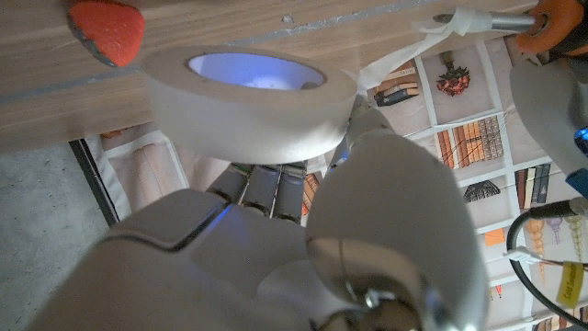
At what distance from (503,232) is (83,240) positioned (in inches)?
47.35

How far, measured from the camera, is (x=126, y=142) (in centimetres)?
52.5

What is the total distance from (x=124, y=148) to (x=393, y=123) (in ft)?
2.328

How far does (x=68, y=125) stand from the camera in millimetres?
385

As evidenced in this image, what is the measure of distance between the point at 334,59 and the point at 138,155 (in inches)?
20.93

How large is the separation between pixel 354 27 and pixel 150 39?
0.261 m

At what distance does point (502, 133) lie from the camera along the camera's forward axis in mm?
567

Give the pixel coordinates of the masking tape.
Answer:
(247, 97)

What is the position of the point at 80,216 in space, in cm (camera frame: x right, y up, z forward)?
(-62.4, -11.6, 58.5)

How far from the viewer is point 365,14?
0.272 meters

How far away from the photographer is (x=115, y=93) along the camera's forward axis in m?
0.309

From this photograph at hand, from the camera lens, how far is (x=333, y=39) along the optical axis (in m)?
0.320

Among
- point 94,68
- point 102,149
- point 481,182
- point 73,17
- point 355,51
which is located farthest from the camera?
point 481,182

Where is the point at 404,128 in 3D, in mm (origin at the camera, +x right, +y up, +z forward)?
(290, 111, 553)

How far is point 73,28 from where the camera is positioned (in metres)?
0.149

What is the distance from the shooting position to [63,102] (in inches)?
11.69

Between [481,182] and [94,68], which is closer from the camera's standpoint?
[94,68]

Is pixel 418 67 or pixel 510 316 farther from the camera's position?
pixel 510 316
